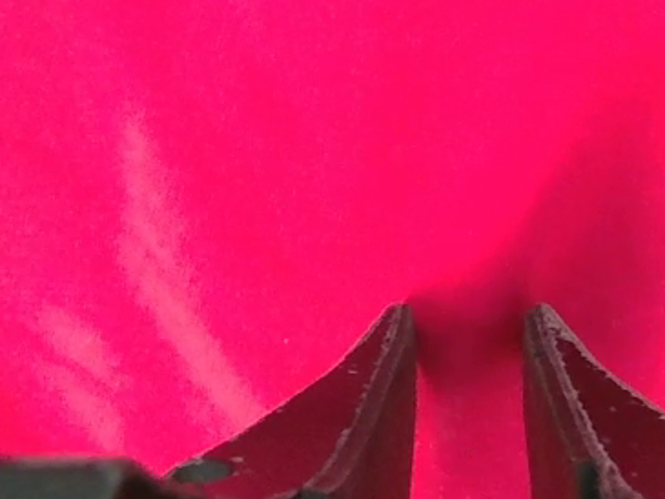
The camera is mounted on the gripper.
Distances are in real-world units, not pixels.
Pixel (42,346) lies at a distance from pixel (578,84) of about 12 centimetres.
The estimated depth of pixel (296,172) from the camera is 15 centimetres.
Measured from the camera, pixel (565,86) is 14 centimetres away.
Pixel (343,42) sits 15 centimetres from the camera.
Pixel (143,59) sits 16 centimetres from the camera.
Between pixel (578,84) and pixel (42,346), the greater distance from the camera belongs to pixel (42,346).
